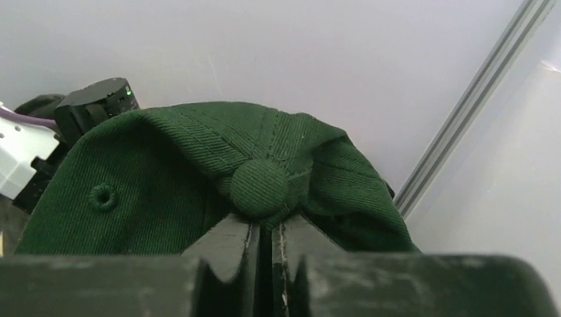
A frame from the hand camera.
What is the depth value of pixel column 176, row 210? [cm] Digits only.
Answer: 11.9
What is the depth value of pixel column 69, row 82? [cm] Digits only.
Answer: 66.8
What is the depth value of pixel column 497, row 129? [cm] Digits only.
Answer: 64.3
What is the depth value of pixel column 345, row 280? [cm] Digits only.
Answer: 3.3
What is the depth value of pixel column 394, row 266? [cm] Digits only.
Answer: 3.4
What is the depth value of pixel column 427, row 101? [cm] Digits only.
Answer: 71.2
